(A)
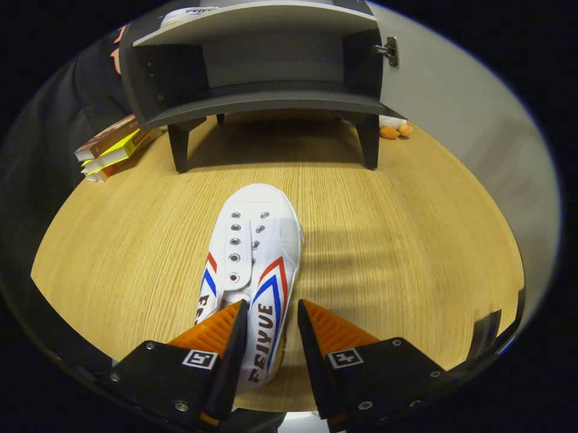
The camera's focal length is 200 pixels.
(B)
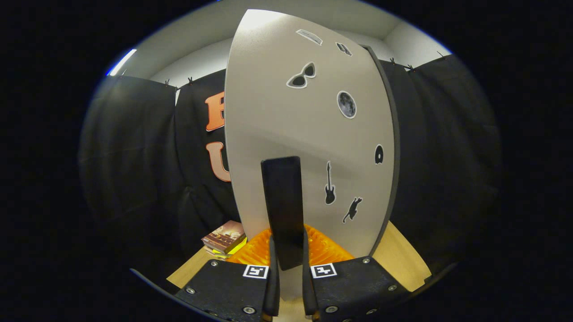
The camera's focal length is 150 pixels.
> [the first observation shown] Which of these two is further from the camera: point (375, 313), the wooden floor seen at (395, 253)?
The wooden floor seen at (395, 253).
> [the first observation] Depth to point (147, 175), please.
About 27.9 centimetres.
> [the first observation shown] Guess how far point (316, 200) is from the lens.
About 22.6 centimetres.
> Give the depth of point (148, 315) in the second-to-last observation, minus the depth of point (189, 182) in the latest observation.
-73.9 centimetres.
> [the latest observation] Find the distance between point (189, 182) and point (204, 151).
About 29.1 centimetres.
